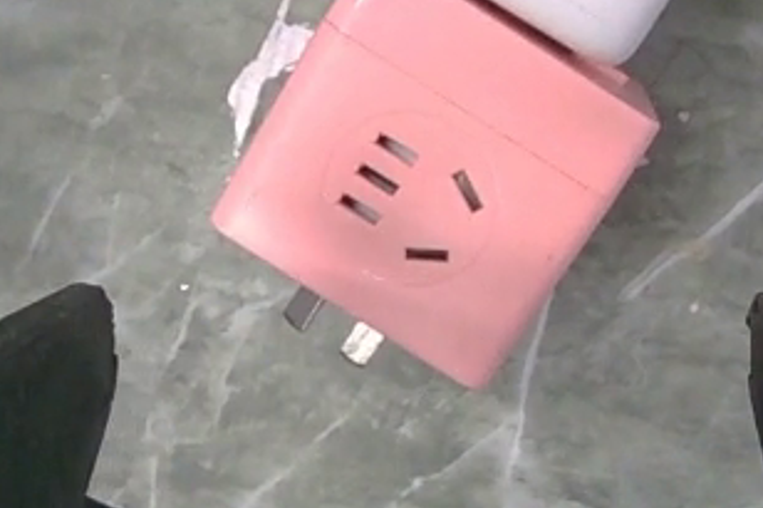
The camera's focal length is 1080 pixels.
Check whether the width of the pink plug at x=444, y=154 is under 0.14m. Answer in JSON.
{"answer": true}
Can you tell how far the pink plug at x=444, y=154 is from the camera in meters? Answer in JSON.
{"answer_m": 0.185}
